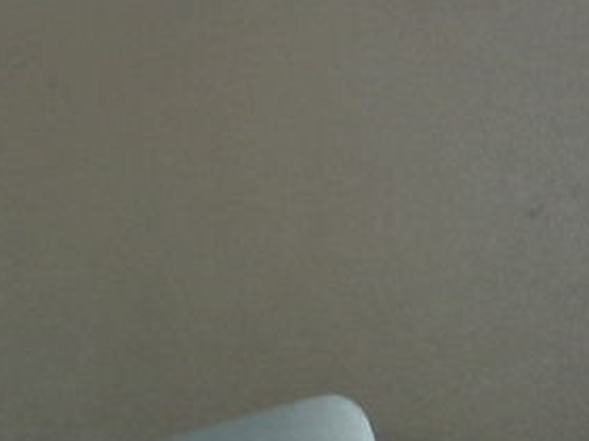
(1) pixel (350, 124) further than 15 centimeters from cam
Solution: yes
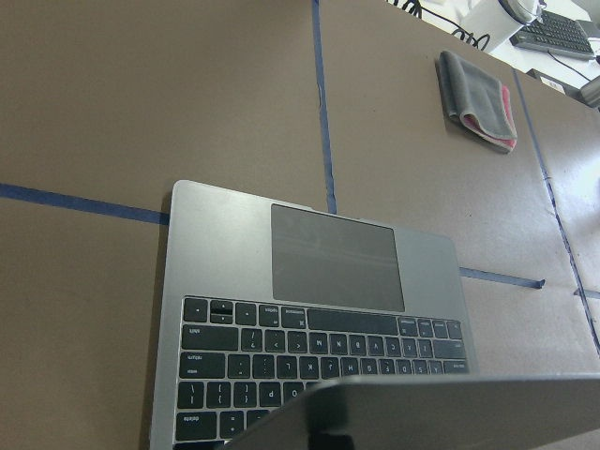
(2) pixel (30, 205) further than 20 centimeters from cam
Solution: yes
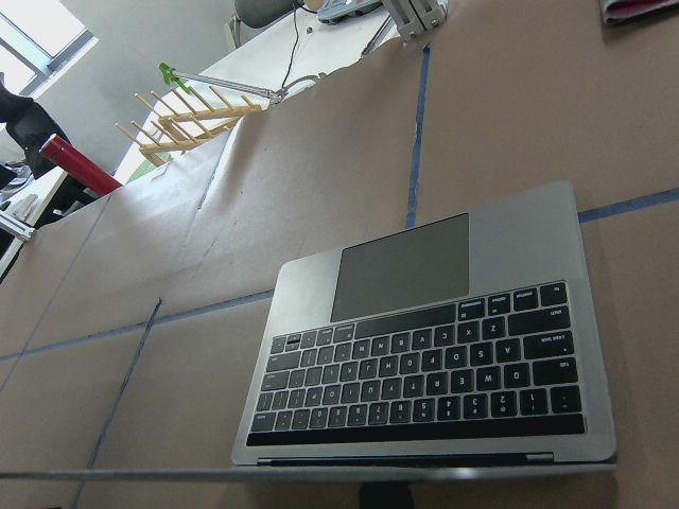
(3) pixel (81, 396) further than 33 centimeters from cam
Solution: yes
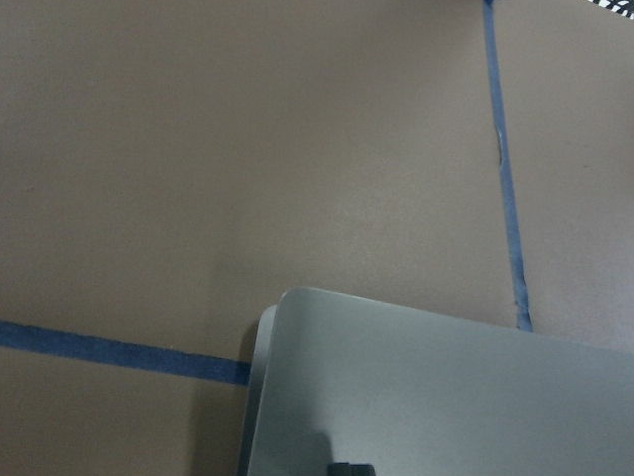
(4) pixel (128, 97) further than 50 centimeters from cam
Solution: no
